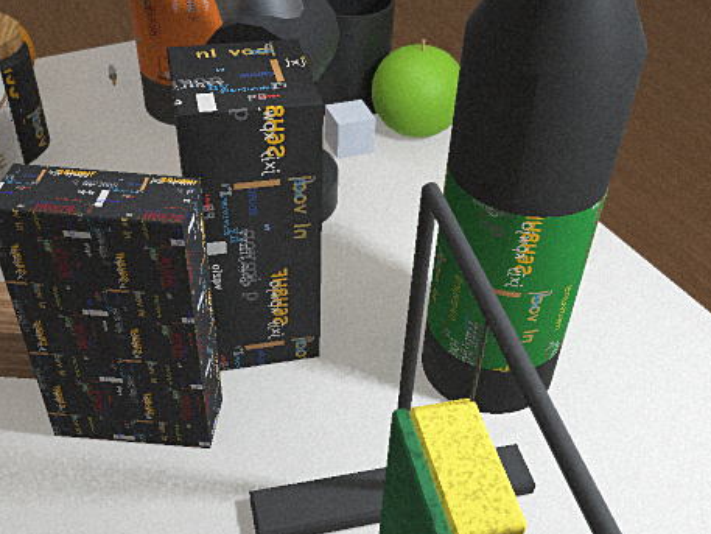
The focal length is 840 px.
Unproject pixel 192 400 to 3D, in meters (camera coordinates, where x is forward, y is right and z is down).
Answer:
(0.472, -0.091, 0.075)

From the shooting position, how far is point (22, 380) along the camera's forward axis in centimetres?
53.5

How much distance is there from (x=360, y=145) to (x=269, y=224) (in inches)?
11.02

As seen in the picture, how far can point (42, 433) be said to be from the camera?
0.504 metres

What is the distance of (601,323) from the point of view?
59.6 centimetres

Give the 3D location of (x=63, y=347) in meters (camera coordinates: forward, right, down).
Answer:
(0.452, -0.156, 0.043)

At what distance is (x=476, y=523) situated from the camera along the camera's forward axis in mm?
279

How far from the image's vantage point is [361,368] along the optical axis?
0.554 m

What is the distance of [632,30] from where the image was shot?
385 mm

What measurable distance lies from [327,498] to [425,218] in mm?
194

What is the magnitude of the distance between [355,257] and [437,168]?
14.3cm

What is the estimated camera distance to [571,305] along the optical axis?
1.622ft

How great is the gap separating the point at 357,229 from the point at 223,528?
0.280 meters

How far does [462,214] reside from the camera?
0.451 metres

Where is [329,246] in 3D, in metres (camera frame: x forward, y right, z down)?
(0.649, -0.020, -0.015)

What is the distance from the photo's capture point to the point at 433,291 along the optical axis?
512mm
